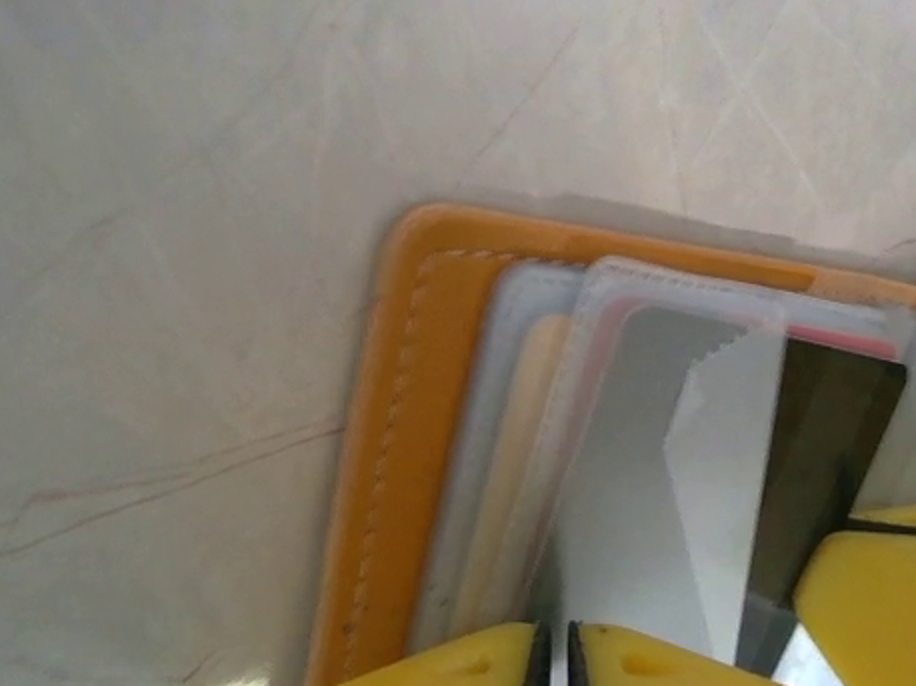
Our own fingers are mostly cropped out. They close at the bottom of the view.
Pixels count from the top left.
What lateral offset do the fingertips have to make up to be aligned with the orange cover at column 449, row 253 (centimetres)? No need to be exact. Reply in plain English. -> The left-right offset of the orange cover at column 449, row 253 with respect to the end effector is 1 centimetre to the left.
